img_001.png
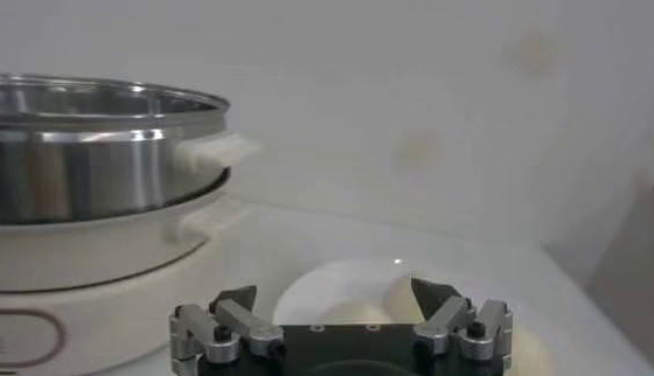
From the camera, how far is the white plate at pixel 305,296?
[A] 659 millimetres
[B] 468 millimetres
B
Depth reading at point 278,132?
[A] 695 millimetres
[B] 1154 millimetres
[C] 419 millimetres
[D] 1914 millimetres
A
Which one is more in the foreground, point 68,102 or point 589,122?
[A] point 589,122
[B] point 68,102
B
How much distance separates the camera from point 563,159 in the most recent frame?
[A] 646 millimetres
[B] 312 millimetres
A
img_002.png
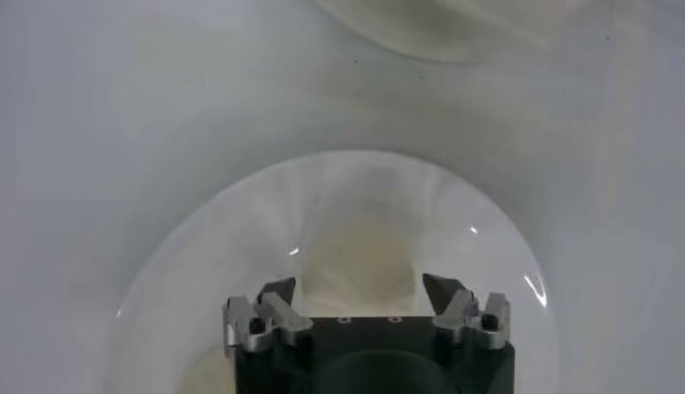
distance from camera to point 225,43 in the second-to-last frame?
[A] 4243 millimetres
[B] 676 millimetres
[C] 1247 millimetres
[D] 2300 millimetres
B
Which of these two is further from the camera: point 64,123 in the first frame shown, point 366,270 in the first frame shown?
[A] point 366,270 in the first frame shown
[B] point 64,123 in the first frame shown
A
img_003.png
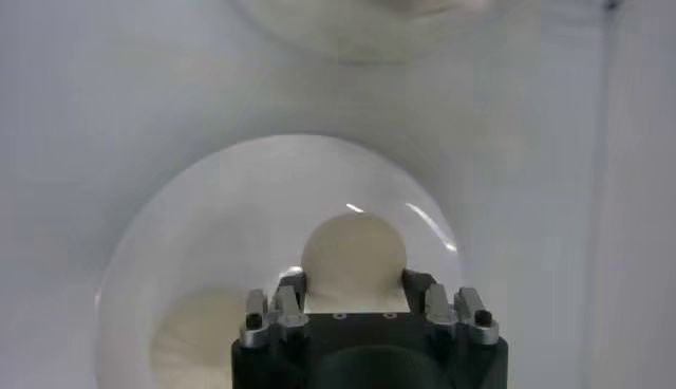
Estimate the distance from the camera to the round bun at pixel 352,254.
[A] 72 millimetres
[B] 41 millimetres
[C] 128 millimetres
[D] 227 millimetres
D
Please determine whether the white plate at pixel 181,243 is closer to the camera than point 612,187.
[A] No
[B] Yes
B
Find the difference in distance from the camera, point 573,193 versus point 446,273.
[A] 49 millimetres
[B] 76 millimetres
B
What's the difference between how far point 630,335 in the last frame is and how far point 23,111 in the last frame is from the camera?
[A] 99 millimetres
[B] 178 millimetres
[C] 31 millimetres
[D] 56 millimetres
B
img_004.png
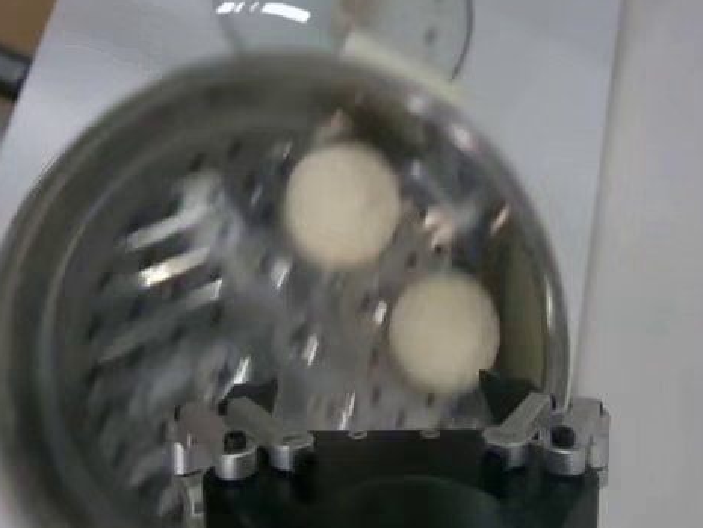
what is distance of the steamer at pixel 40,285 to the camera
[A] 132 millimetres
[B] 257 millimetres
B
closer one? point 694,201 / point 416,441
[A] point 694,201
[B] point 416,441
B
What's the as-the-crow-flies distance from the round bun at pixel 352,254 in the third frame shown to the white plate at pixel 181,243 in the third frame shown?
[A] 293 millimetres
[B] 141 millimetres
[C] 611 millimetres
B
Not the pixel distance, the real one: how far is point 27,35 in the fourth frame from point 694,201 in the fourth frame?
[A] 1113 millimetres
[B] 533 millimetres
A
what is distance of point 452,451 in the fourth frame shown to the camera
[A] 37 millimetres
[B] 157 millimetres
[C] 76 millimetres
B
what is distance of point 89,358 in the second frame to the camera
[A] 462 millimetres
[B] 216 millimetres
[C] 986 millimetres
B
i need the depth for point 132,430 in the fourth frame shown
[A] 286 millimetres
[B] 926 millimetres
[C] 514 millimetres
A
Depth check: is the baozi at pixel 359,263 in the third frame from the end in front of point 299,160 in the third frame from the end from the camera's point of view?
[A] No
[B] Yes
A
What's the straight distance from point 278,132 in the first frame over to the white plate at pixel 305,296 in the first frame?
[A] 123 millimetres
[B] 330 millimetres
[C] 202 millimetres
B
